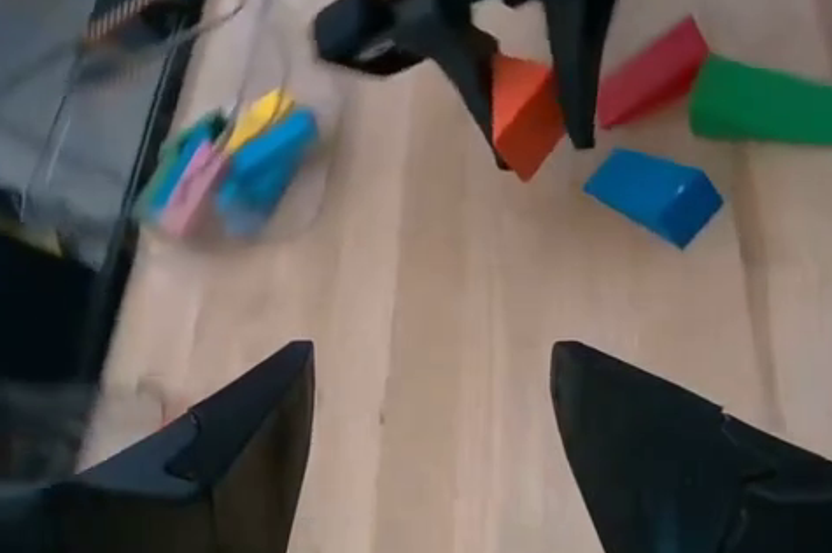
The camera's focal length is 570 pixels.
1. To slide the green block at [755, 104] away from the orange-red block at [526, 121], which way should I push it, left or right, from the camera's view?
right
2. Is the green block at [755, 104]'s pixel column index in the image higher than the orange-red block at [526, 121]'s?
yes
